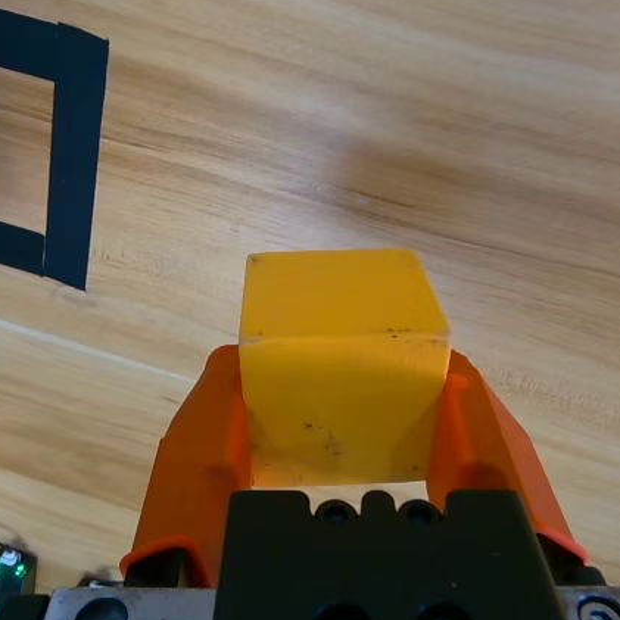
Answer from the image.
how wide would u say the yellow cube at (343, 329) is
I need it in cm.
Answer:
4.2
